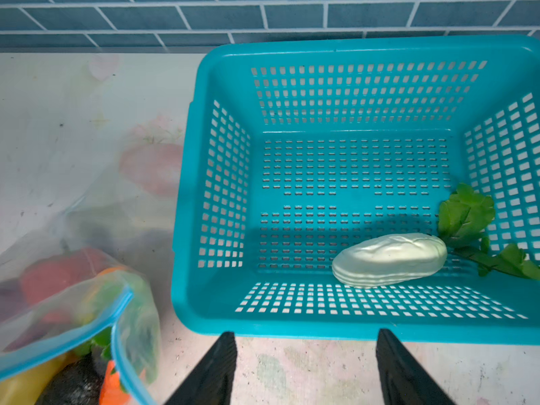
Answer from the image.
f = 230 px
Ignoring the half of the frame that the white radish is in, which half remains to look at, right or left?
Left
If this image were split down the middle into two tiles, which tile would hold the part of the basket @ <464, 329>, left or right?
Right
